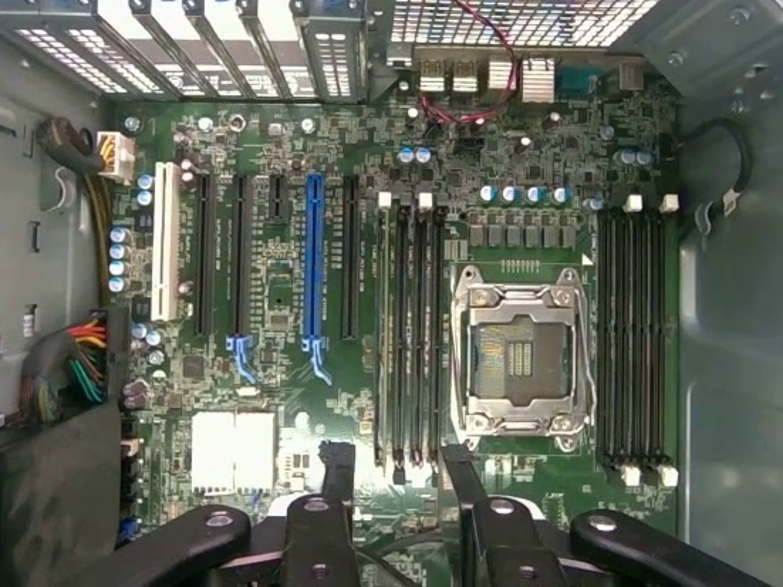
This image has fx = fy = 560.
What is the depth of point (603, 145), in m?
0.321
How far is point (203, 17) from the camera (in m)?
0.216
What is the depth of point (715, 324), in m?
0.289
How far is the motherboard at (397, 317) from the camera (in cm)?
31.6
